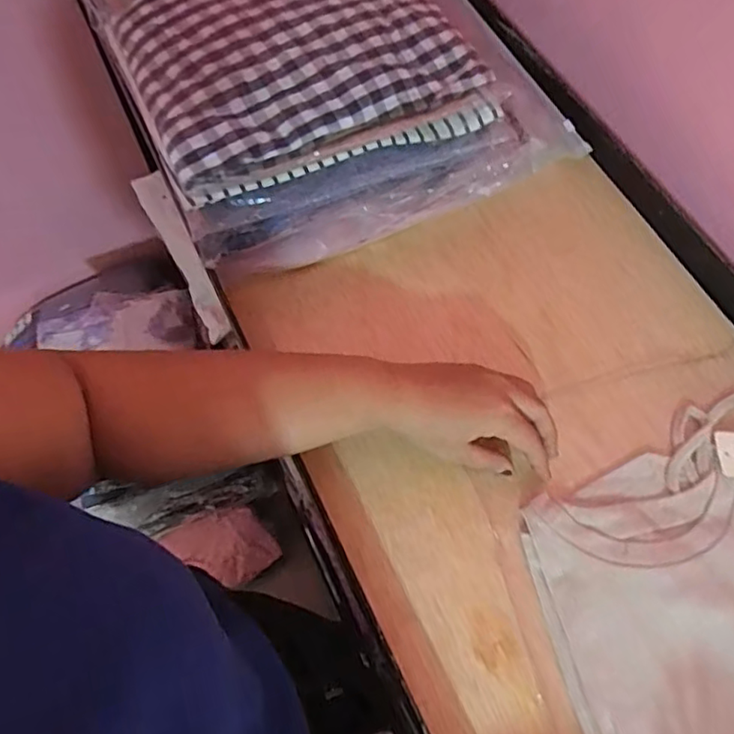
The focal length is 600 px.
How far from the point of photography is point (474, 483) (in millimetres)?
455

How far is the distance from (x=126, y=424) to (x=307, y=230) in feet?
0.752

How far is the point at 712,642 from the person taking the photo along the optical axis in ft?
1.327

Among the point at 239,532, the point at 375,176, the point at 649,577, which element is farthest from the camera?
the point at 239,532

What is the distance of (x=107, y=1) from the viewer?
1.707 feet

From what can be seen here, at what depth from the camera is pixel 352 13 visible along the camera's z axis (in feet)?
1.552

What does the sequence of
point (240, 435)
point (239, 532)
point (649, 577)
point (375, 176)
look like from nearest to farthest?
point (240, 435)
point (649, 577)
point (375, 176)
point (239, 532)

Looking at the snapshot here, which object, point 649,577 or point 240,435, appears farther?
point 649,577

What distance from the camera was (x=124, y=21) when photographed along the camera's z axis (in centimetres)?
46.8

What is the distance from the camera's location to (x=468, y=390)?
41.3 centimetres

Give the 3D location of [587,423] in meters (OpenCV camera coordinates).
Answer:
(0.177, 0.045, 0.480)

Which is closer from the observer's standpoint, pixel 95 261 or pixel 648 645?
pixel 648 645

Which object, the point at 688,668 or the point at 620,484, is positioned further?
the point at 620,484

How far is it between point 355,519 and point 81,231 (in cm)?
105.6

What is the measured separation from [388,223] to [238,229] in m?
0.143

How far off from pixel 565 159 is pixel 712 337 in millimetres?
213

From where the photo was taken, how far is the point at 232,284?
0.502m

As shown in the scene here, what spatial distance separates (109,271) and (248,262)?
0.900 metres

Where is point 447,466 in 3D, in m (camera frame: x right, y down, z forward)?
(0.062, 0.075, 0.458)

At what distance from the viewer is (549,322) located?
1.688 ft

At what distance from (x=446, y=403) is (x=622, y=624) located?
0.624 feet

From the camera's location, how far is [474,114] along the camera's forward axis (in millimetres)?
486

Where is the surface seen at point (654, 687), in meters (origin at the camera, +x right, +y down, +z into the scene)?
(0.186, 0.206, 0.398)
